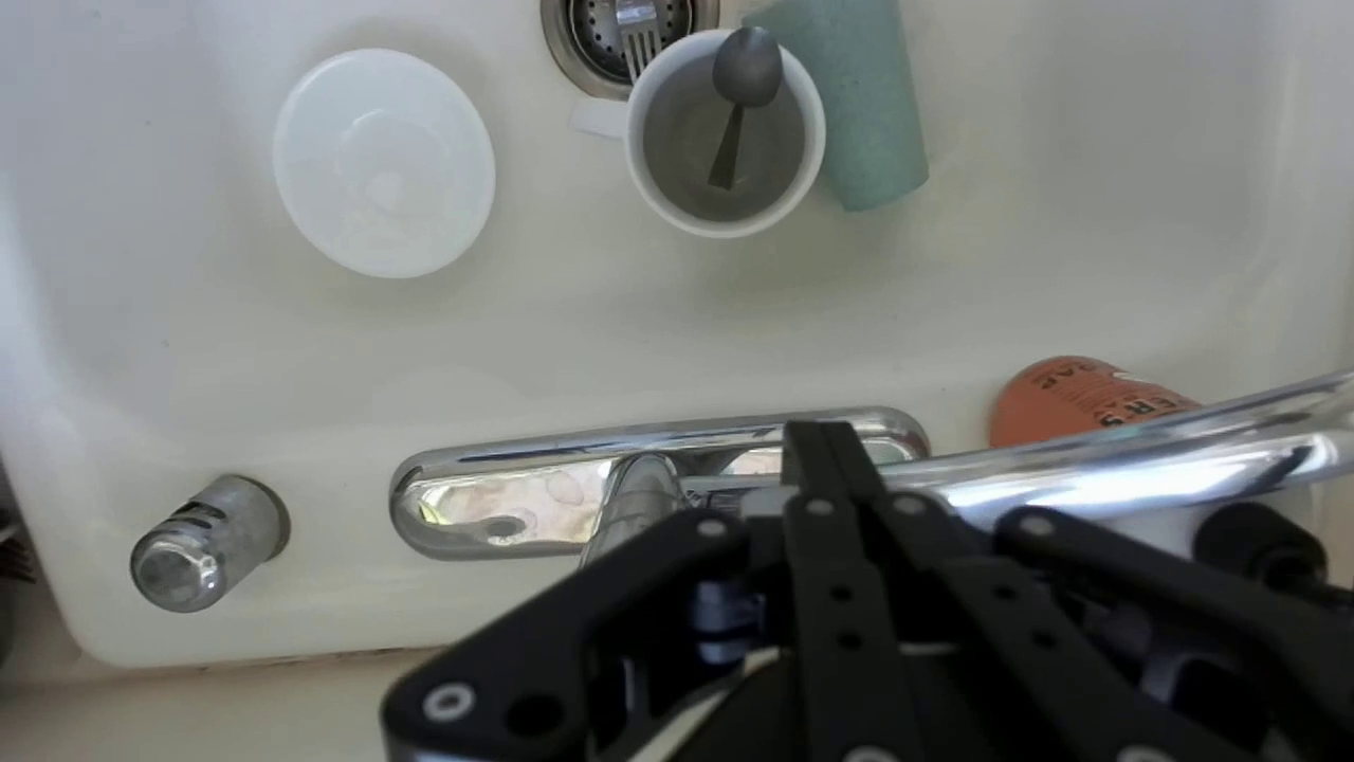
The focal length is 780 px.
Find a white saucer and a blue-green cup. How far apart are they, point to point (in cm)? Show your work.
White saucer: pixel (385, 165), depth ≈ 49.9 cm
Blue-green cup: pixel (862, 107), depth ≈ 44.2 cm
Difference across the image ≈ 29.4 cm
Depth difference = 49.9 - 44.2 = 5.7 cm
Straight-line distance = √(difference across the image² + depth difference²) = √(29.4² + 5.7²) = 29.9 cm
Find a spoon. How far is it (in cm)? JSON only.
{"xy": [746, 69], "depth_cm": 37.8}
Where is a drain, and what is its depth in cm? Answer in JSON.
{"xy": [581, 59], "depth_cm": 51.1}
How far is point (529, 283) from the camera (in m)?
0.528
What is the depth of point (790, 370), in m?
0.371
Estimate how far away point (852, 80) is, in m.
0.435
